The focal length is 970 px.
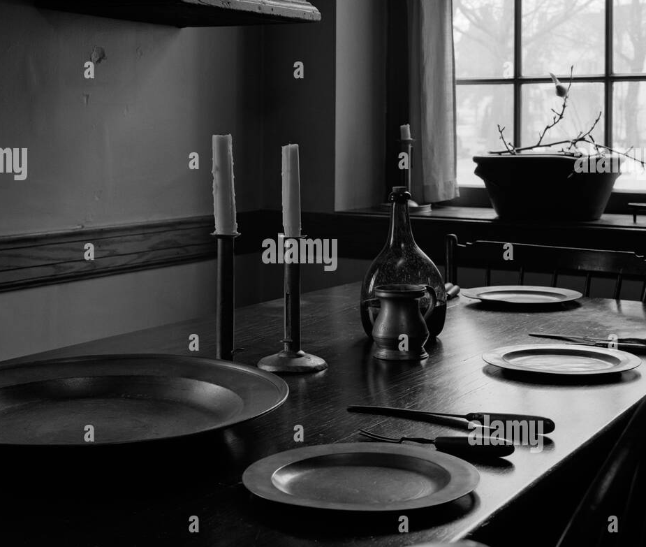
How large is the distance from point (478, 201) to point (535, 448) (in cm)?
243

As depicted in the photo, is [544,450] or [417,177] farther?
[417,177]

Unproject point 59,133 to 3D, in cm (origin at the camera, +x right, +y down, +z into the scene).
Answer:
(-74, -39, 270)

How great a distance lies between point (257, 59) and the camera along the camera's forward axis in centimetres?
356

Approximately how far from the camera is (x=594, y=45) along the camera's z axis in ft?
10.9

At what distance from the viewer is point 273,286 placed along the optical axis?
365 centimetres

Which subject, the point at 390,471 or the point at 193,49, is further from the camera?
the point at 193,49

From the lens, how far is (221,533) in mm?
890

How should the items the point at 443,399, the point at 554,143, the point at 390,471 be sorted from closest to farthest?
the point at 390,471, the point at 443,399, the point at 554,143

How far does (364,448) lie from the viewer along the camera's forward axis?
110cm

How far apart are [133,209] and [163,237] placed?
156 millimetres

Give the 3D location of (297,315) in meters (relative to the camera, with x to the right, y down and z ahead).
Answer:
(-0.04, 0.07, 1.62)

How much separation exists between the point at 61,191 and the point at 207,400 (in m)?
1.56

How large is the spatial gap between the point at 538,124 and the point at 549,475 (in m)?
2.50

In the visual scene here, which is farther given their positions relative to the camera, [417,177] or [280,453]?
[417,177]

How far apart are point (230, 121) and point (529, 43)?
1.08 meters

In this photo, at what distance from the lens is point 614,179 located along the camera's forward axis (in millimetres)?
3058

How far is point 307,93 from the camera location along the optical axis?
3.47 metres

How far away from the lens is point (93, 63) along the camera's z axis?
9.21 ft

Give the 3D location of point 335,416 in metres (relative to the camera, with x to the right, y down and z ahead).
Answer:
(0.02, 0.19, 1.31)

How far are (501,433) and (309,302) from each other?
1.16 metres

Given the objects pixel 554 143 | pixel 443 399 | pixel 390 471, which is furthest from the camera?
pixel 554 143

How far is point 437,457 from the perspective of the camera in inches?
42.1
